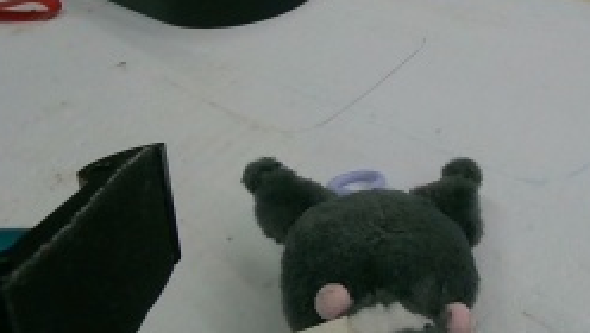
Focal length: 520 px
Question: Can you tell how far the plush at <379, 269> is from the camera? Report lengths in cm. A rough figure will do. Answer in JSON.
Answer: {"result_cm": 15}

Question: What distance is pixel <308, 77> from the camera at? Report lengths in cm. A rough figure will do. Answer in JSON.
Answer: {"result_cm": 32}

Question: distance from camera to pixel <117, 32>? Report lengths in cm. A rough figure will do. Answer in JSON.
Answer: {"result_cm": 41}

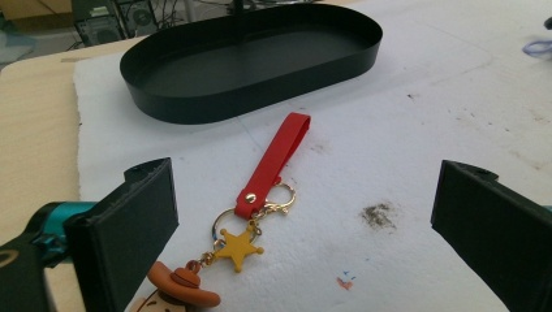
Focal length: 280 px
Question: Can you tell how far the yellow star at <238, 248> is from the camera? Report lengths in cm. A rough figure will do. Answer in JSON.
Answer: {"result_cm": 17}

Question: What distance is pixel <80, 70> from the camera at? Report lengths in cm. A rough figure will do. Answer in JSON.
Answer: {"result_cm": 32}

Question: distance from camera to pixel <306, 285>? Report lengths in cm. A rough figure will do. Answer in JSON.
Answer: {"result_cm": 16}

